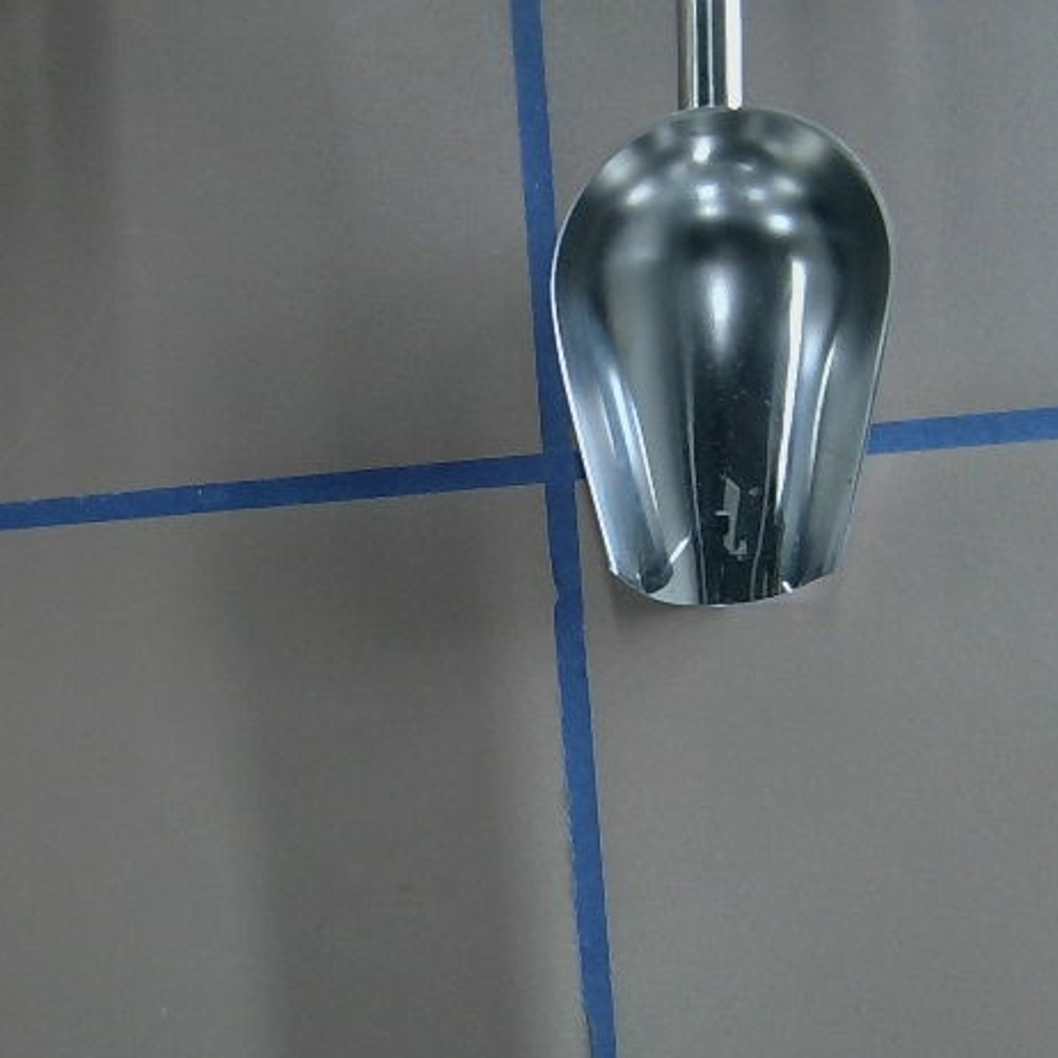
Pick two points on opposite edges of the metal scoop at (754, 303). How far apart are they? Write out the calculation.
Real size ~ 9.7 cm
Endpoints: (553, 303), (887, 303)
Size in pixels = 887 - 553 = 334 px
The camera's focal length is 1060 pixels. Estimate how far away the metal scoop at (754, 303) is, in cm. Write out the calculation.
Depth = focal length * real size / size in pixels = 1060 * 9.7 / 334 = 30.8 cm
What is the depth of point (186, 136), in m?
0.375
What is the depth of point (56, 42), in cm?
38.3
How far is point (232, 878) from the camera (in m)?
0.371
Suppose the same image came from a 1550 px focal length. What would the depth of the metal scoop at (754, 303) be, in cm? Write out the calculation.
Depth = focal length * real size / size in pixels = 1550 * 9.7 / 334 = 45.0 cm
